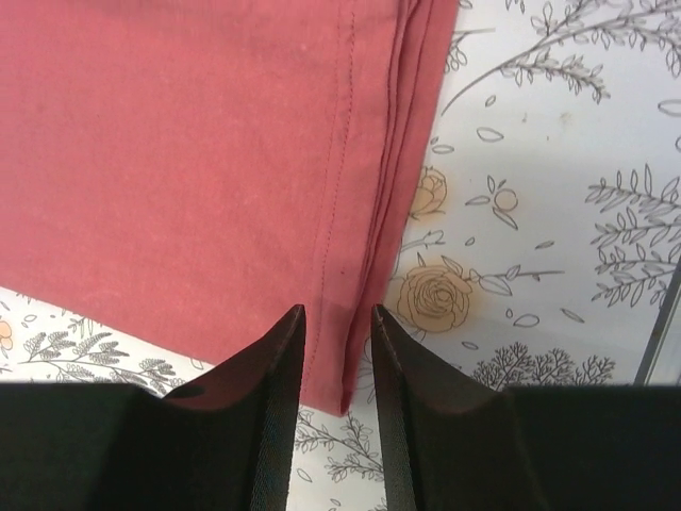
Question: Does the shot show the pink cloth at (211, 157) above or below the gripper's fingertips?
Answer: above

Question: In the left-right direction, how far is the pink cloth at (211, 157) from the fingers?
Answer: left: 2.1in

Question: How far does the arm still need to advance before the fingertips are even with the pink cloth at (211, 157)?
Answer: approx. 2.5in

